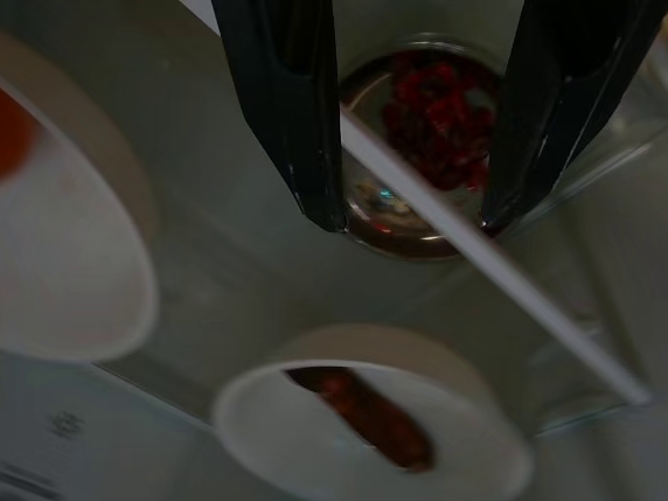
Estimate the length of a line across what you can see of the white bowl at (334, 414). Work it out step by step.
True size: about 14.1 cm
Endpoints: (218, 397), (525, 444)
Size in the image = sqrt((525 - 218)^2 + (444 - 397)^2) = 311 px
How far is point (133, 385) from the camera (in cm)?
35.7
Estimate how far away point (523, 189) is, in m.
0.09
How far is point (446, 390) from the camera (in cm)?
19.9
